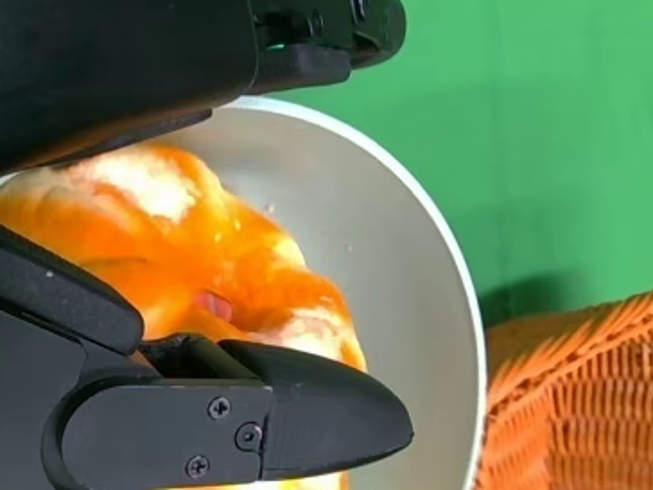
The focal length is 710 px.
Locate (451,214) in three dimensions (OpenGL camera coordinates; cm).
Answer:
(6.1, 1.5, -35.6)

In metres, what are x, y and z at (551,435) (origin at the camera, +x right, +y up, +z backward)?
(0.134, -0.113, -0.422)

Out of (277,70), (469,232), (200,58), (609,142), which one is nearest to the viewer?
(200,58)

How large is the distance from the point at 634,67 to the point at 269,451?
386mm

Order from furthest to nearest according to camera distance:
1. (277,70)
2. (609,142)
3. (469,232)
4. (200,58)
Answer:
(609,142) > (469,232) > (277,70) > (200,58)

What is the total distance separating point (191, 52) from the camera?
0.301 feet

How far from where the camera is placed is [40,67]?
74mm

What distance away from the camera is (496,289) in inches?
15.14

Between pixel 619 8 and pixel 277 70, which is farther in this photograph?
pixel 619 8

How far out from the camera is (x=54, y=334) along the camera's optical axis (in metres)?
0.10

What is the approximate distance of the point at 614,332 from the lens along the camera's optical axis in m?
0.31

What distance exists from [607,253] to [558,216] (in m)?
0.06

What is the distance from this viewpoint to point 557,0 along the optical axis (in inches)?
14.95

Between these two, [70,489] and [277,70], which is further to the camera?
[277,70]

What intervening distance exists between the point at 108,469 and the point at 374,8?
0.379ft

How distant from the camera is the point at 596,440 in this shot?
1.345 ft

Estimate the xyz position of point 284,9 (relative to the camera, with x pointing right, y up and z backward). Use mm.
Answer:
(-8, 44, -134)

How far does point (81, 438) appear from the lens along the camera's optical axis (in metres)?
0.10

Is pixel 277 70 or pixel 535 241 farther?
pixel 535 241

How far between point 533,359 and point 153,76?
0.22 m

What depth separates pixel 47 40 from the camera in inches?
2.91

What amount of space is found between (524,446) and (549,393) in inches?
1.33
